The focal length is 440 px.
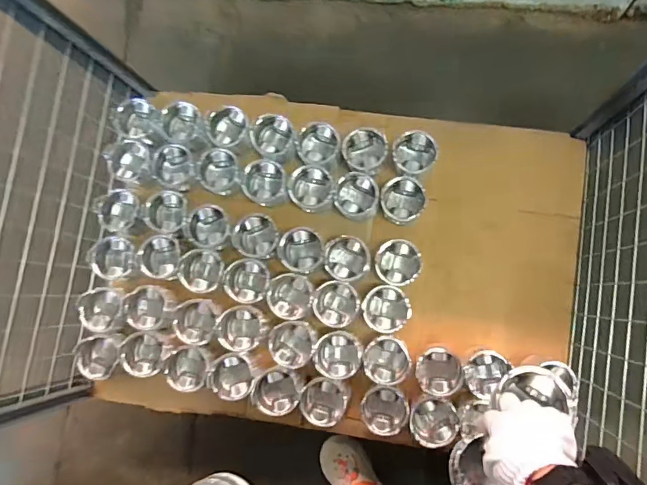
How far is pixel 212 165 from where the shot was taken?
97.9cm

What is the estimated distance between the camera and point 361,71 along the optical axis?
1338mm

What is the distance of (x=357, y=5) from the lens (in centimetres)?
122.1

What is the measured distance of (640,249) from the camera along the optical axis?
63.9cm

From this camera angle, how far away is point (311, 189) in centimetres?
95.5

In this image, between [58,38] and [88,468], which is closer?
[58,38]

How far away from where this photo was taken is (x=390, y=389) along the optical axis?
83.3cm

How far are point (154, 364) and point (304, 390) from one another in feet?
1.040

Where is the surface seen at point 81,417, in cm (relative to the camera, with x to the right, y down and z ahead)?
(-61.5, 45.3, 121.0)

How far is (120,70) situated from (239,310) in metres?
0.564

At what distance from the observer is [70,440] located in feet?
3.973

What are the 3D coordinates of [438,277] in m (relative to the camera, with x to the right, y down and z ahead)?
(0.262, 0.078, 0.960)

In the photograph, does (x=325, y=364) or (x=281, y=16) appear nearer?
(x=325, y=364)

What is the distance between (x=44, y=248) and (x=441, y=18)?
1095 millimetres

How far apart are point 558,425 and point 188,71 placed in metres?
1.182

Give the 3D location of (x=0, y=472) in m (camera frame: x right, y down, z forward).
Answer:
(-0.821, 0.595, 1.229)

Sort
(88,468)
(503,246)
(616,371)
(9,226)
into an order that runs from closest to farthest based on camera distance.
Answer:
1. (616,371)
2. (9,226)
3. (503,246)
4. (88,468)

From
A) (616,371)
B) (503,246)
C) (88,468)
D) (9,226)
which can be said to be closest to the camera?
(616,371)

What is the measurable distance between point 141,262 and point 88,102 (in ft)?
1.091

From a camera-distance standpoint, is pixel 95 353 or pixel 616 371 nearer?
pixel 616 371

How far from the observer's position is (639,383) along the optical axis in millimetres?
592

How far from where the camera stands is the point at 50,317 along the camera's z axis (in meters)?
0.895

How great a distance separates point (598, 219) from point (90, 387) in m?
1.124
